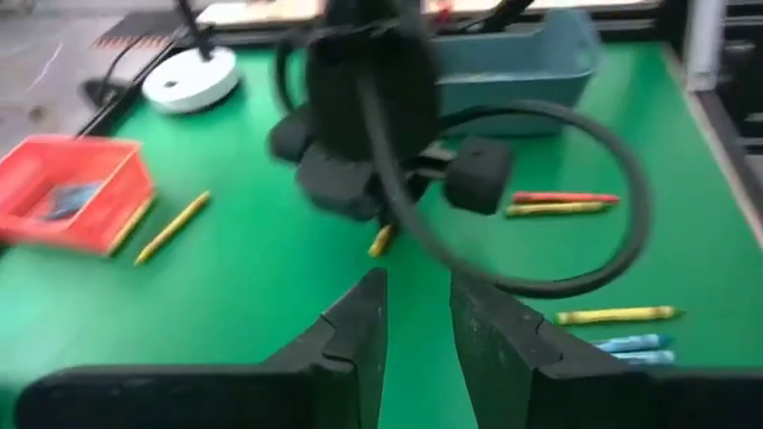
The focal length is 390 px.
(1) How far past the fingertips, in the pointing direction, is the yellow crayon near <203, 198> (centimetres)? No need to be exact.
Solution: 29 centimetres
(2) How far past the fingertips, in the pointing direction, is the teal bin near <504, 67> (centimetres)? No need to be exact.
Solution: 42 centimetres
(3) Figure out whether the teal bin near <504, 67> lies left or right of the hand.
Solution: Right
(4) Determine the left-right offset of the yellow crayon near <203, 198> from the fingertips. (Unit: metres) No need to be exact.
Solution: 0.20 metres left
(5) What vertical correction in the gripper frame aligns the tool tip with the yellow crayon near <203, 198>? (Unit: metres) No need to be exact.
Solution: 0.06 metres down
